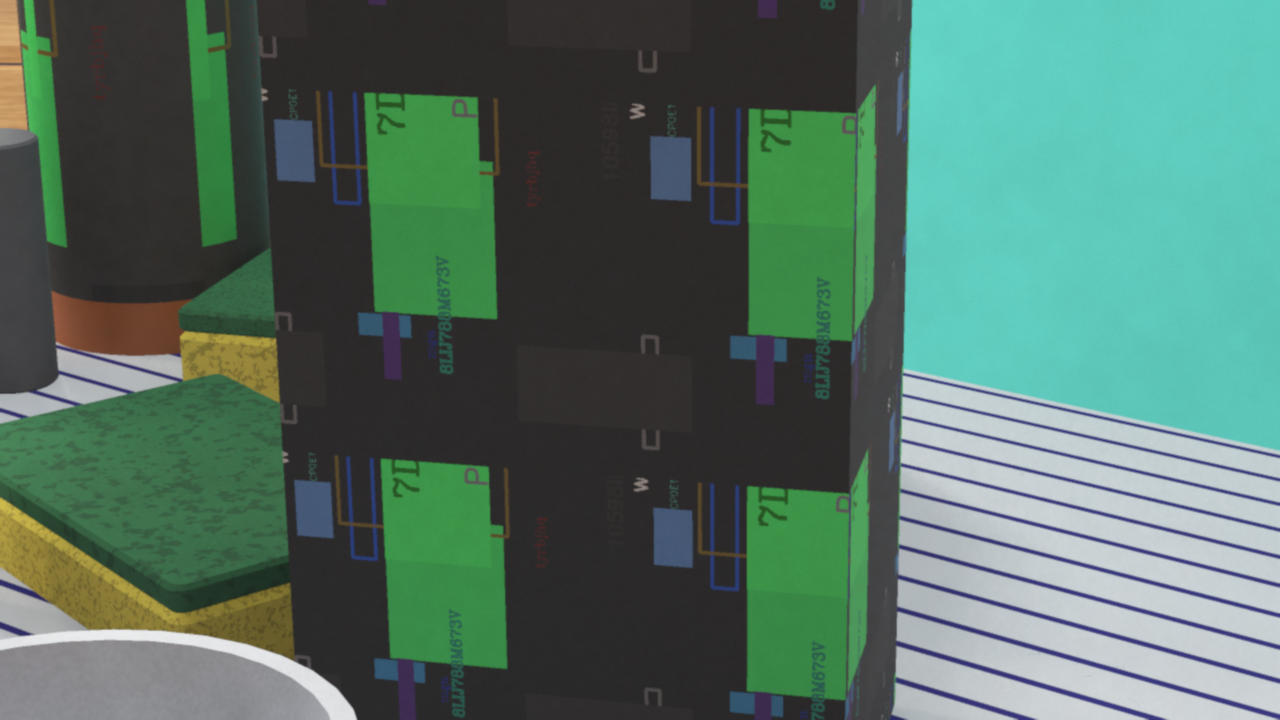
<question>The spot at pixel 376,343 is how far from the spot at pixel 745,350? (in mm) A rough figure will do. Write numbers in words.</question>
<answer>Sixty-one millimetres</answer>
<question>What's the depth to the spot at pixel 347,236? (in mm) A rough figure will do. Write numbers in words.</question>
<answer>Four hundred nine millimetres</answer>
<question>Distance of the spot at pixel 505,443 relative to the spot at pixel 757,27? (in mm) A rough figure will do. Write numbers in words.</question>
<answer>Eighty-one millimetres</answer>
